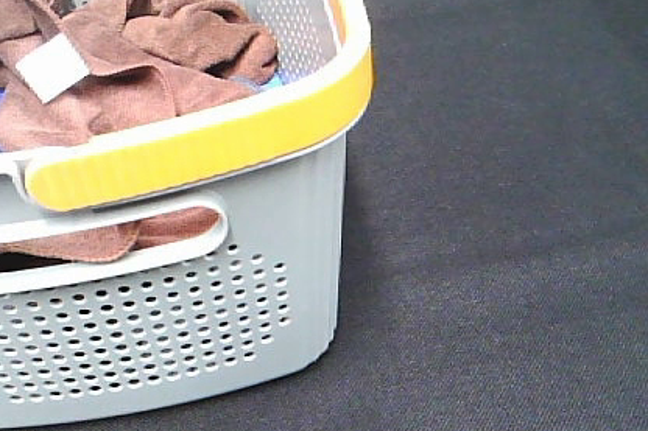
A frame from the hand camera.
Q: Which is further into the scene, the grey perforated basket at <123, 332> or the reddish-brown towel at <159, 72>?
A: The reddish-brown towel.
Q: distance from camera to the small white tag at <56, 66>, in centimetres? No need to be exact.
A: 45 centimetres.
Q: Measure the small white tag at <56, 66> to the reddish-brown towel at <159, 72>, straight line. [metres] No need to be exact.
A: 0.06 metres.
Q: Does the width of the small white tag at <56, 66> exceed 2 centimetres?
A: Yes.
